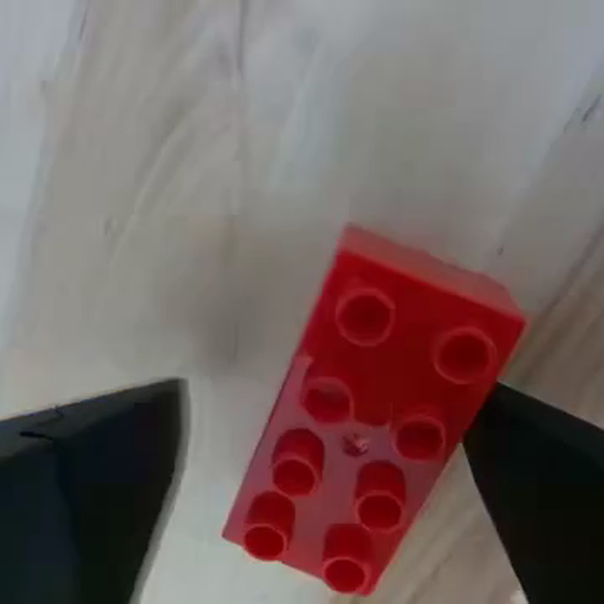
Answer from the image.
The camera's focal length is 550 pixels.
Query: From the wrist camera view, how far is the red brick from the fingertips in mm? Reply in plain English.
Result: roughly 20 mm
